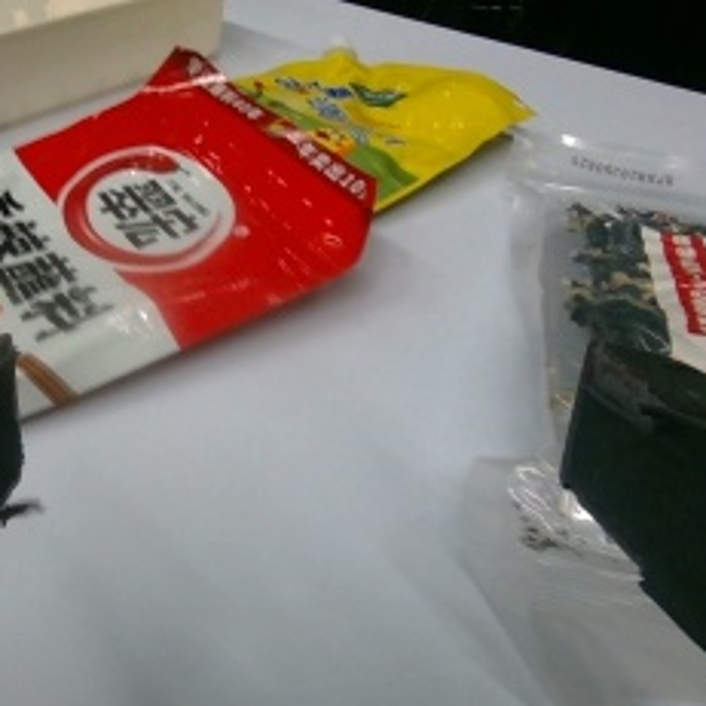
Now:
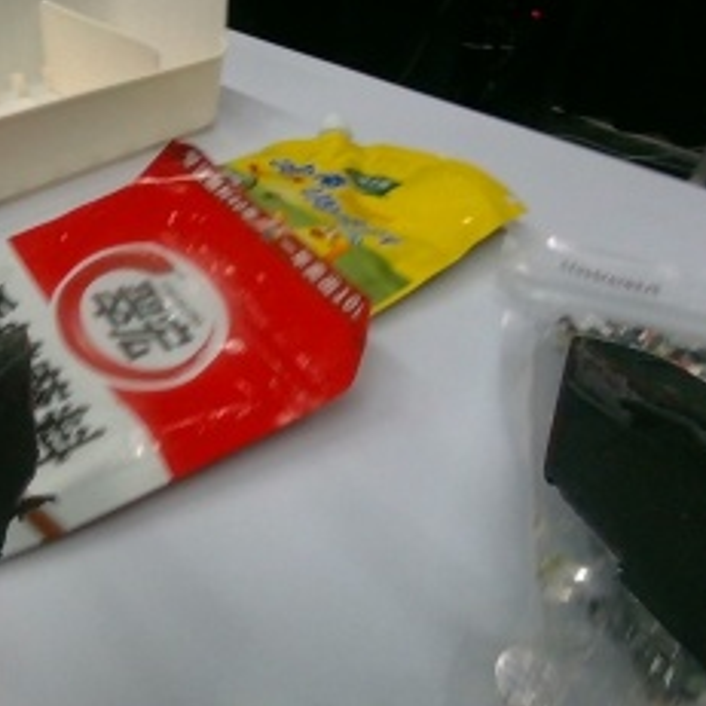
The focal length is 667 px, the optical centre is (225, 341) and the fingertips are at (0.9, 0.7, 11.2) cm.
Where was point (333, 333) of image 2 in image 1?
[341, 216]
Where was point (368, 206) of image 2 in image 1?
[374, 115]
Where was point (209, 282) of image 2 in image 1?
[215, 177]
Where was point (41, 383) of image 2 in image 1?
[49, 271]
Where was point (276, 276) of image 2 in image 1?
[283, 169]
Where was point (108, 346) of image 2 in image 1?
[116, 236]
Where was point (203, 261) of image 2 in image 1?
[209, 159]
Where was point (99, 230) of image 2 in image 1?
[104, 137]
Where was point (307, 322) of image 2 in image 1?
[315, 209]
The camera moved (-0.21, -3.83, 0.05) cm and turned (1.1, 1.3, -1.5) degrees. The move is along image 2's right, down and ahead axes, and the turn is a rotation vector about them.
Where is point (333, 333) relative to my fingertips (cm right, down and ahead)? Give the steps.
Match in image 1: (341, 216)
Lens distortion: small
With the camera's turn undone = (341, 216) rotated by (-1.1, -1.3, 1.5) degrees = (328, 233)
Shift in y = 233 − 333 = -100 px
Pixels from centre = 233 − 341 = -108 px
Depth = (focal length × move down − pixels from centre × move ahead) ÷ shift = (667 × (-3.83) − (-108) × 0.05) ÷ (-100) = (-2554.61 − (-5.4)) ÷ (-100) = -2549.21 ÷ (-100) = 25.5 cm
Right of the camera = (x − centre x) × depth ÷ focal length = (333 − 225) × 25.5 ÷ 667 = 4.1 cm
Down from the camera = (y − centre y) × depth ÷ focal length = (333 − 341) × 25.5 ÷ 667 = -0.3 cm
Offset = (right, down, depth) − fingertips = (4.1, -0.3, 25.5) − (0.9, 0.7, 11.2) = (3.2, -1.0, 14.3) cm
Between the fingers? no
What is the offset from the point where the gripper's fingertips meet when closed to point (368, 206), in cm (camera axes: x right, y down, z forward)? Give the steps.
Match in image 1: (374, 115)
Lens distortion: small
With the camera's turn undone = (374, 115) rotated by (-1.1, -1.3, 1.5) degrees = (363, 134)
Shift in y = 134 − 206 = -72 px
Pixels from centre = 134 − 341 = -207 px
Depth = (focal length × move down − pixels from centre × move ahead) ÷ shift = (667 × (-3.83) − (-207) × 0.05) ÷ (-72) = (-2554.61 − (-10.35)) ÷ (-72) = -2544.26 ÷ (-72) = 35.3 cm
Right of the camera = (x − centre x) × depth ÷ focal length = (368 − 225) × 35.3 ÷ 667 = 7.6 cm
Down from the camera = (y − centre y) × depth ÷ focal length = (206 − 341) × 35.3 ÷ 667 = -7.1 cm
Offset = (right, down, depth) − fingertips = (7.6, -7.1, 35.3) − (0.9, 0.7, 11.2) = (6.7, -7.8, 24.1) cm
Between the fingers? no
